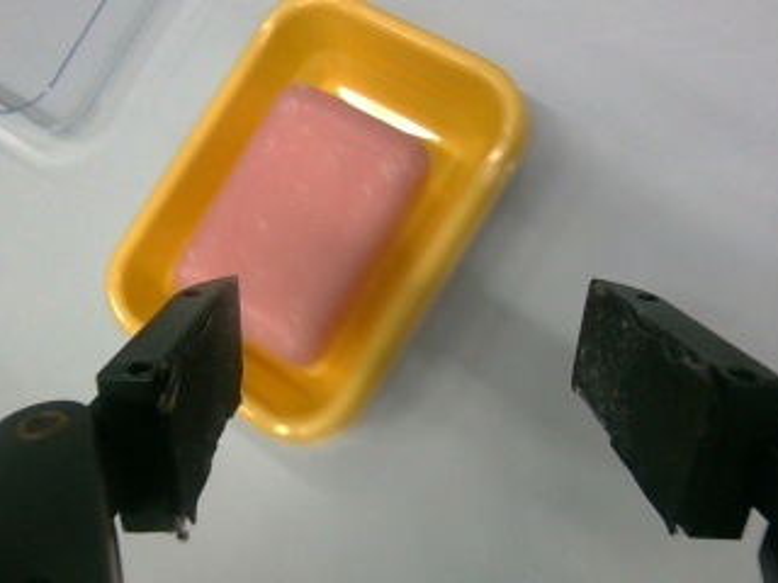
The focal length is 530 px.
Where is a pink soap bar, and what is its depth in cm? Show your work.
Position in the image: (305, 217)
Endpoints: (230, 175), (368, 261)
Span in pixels = √((368 - 230)² + (261 - 175)²) = 163 px
Actual span ≈ 5.0 cm
Depth = focal length × actual span / span in pixels = 530 × 5.0 / 163 = 16.3 cm
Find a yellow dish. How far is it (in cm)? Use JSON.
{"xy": [446, 229], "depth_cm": 15.2}
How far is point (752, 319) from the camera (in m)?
0.168
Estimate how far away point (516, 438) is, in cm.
17.5
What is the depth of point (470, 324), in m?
0.183
